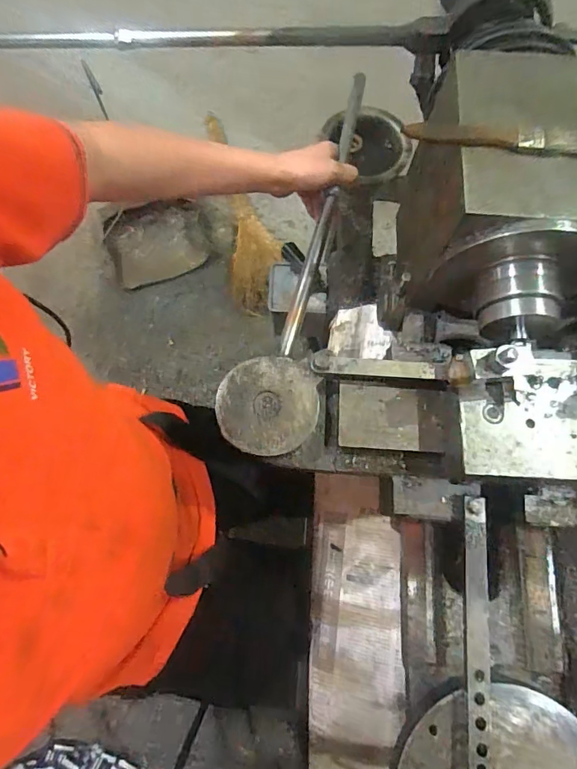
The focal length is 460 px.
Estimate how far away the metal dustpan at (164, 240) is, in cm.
146.6
